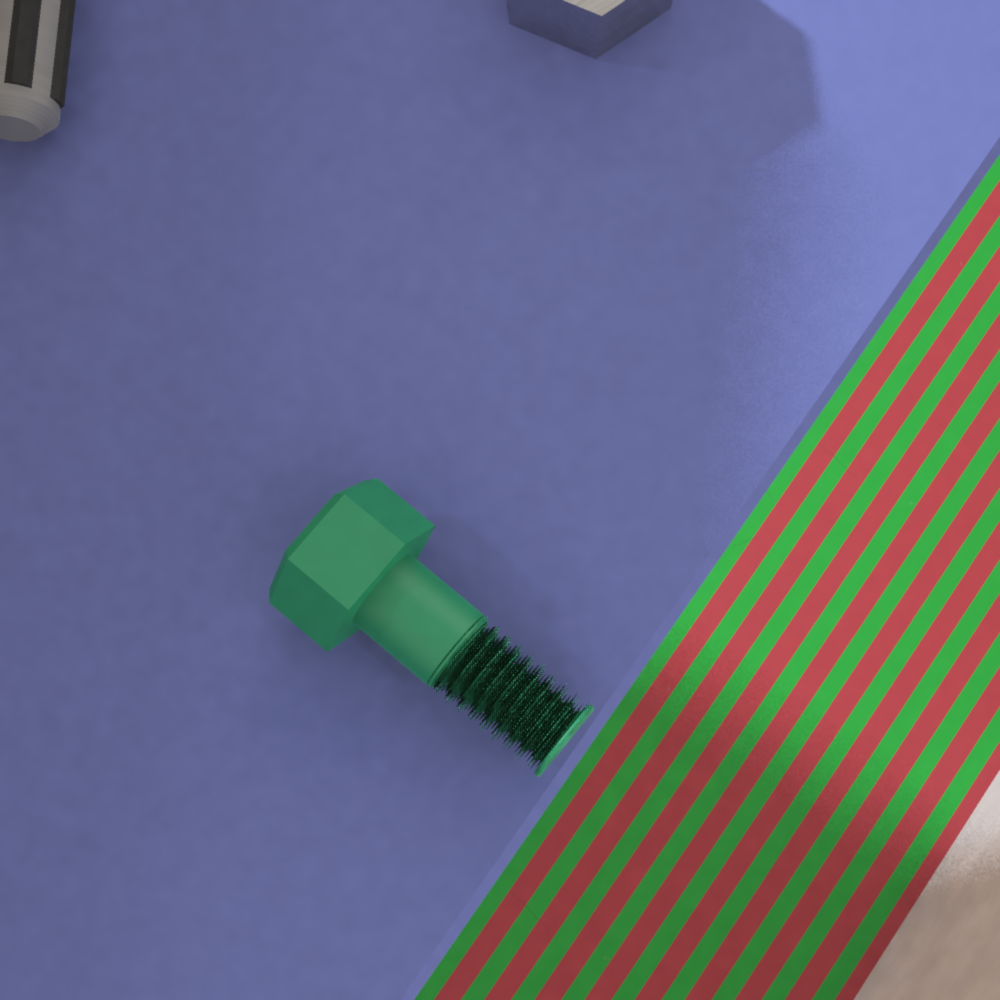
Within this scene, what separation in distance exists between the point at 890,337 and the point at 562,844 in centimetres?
36.7

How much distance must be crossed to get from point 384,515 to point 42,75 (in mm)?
106

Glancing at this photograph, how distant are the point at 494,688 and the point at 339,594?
0.03 metres

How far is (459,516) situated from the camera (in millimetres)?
290

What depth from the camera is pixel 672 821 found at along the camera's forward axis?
2.994 ft

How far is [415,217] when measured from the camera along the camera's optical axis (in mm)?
302

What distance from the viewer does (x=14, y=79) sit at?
28.8 cm

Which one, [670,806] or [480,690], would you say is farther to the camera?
[670,806]

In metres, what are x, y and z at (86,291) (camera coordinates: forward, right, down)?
(0.299, -0.078, -0.039)

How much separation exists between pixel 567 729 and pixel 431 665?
0.99 inches

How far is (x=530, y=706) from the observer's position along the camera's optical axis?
0.27m

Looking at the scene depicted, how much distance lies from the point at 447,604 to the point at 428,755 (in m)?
0.03

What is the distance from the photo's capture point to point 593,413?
29.5 centimetres

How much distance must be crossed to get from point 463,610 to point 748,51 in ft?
0.42

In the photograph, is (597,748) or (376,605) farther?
(597,748)

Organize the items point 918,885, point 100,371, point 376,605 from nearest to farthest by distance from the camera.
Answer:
1. point 376,605
2. point 100,371
3. point 918,885

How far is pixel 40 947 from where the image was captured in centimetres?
27.4

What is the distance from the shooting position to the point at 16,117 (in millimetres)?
291

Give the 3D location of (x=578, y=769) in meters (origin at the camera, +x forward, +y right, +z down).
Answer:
(0.918, 0.046, 0.156)

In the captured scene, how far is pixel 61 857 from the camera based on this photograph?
0.28 meters

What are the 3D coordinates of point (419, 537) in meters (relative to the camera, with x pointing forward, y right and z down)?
(0.271, -0.014, 0.006)

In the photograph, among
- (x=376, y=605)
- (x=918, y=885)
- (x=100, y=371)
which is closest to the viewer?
(x=376, y=605)
